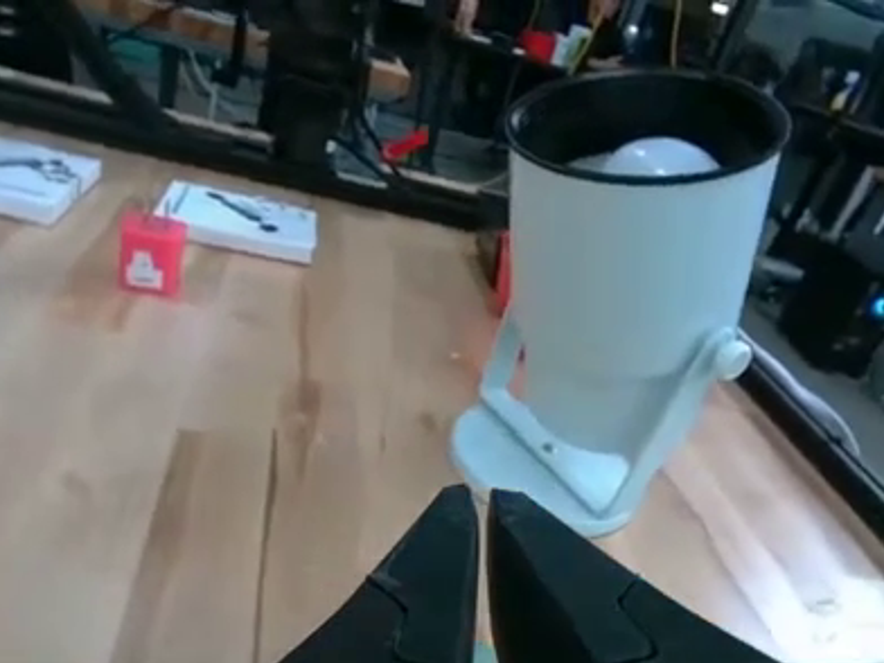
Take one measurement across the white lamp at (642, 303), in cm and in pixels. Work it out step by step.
Physical size ≈ 9.5 cm
Edge pixels: (513, 281), (736, 320)
Size in pixels = sqrt((736 - 513)^2 + (320 - 281)^2) = 226 px
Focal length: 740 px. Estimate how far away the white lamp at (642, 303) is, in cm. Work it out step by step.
Distance from the camera = focal length * physical size / size in pixels = 740 * 9.5 / 226 = 31.1 cm
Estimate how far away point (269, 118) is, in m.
0.694
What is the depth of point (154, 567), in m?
0.273
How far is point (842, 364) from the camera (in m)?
3.346
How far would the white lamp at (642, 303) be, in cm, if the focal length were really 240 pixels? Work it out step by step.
Distance from the camera = focal length * physical size / size in pixels = 240 * 9.5 / 226 = 10.1 cm
